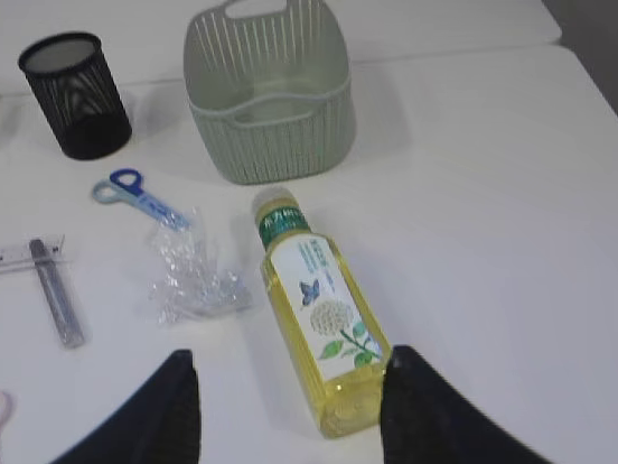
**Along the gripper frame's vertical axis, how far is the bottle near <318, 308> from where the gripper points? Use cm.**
11.1 down

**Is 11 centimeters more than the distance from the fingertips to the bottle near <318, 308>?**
no

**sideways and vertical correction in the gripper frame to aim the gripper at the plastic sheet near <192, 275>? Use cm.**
7.6 left, 14.4 down

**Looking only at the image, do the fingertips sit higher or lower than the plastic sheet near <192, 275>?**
lower

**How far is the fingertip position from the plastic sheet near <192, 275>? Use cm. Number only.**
36.3

